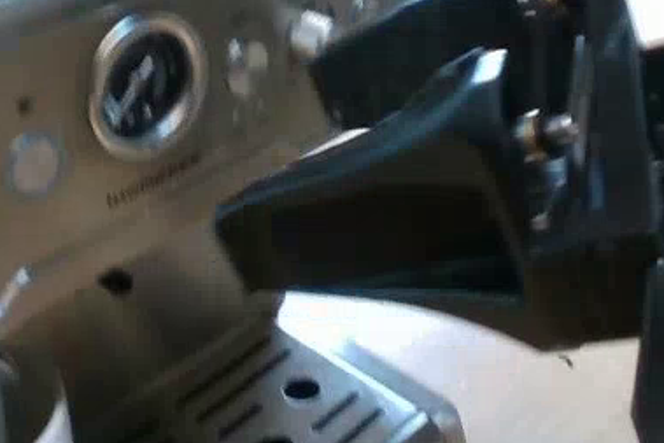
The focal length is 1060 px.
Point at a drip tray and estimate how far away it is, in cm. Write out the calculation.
Position in the image: (268, 426)
Endpoints: (116, 418), (458, 418)
Span in pixels = 458 - 116 = 342 px
Physical span ~ 16.5 cm
Distance = focal length * physical span / span in pixels = 1060 * 16.5 / 342 = 51.1 cm
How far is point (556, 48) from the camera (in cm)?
21.9
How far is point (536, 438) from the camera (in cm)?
57.6
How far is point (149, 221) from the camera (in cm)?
34.3
